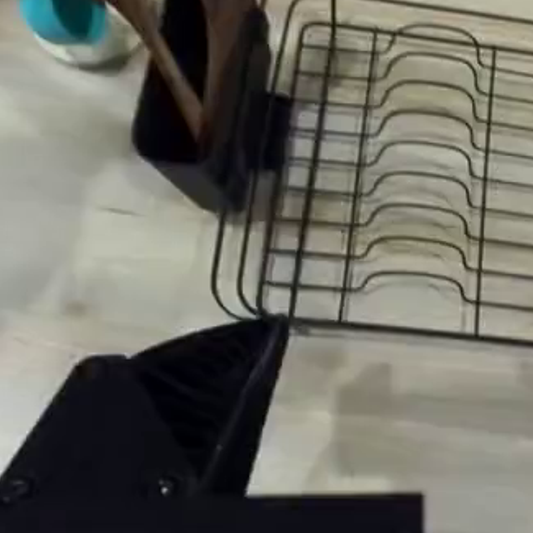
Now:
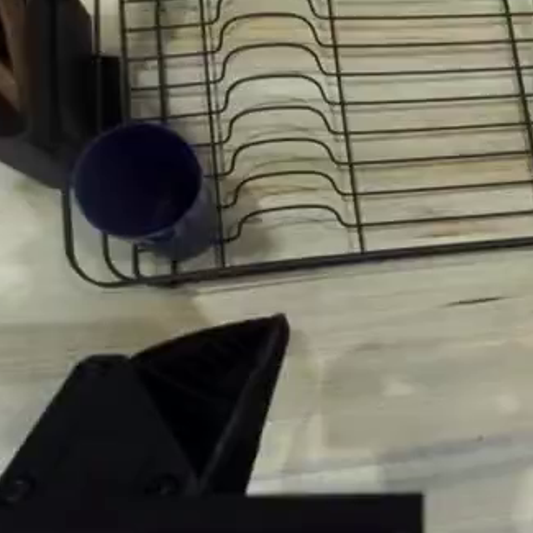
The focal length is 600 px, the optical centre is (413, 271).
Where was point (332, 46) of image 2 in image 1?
[486, 122]
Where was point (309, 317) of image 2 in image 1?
[410, 382]
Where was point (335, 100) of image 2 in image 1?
[479, 175]
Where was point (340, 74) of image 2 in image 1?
[488, 151]
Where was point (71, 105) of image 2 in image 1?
[243, 139]
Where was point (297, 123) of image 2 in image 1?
[440, 192]
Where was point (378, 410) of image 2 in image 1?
[458, 493]
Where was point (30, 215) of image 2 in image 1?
[175, 227]
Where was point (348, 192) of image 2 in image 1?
[474, 268]
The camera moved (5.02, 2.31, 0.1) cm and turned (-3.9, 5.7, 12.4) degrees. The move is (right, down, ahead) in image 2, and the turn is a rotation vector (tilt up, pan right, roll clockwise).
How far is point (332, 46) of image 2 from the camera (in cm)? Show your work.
Match in image 1: (486, 122)
Lens distortion: small
With the camera's turn undone = (486, 122) rotated by (3.9, -5.7, -12.4) degrees = (389, 73)
Shift in x = 389 - 332 = 57 px
Pixels from centre = 389 - 413 = -24 px
Depth = (focal length * move right - pixels from centre * move ahead) / shift = (600 * 5.02 - (-24) * 0.1) / 57 = (3012 - (-2.4)) / 57 = 3014.4 / 57 = 52.9 cm
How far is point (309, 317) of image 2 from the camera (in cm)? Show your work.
Match in image 1: (410, 382)
Lens distortion: small
With the camera's turn undone = (410, 382) rotated by (3.9, -5.7, -12.4) degrees = (370, 345)
Shift in x = 370 - 309 = 61 px
Pixels from centre = 370 - 413 = -43 px
Depth = (focal length * move right - pixels from centre * move ahead) / shift = (600 * 5.02 - (-43) * 0.1) / 61 = (3012 - (-4.3)) / 61 = 3016.3 / 61 = 49.4 cm
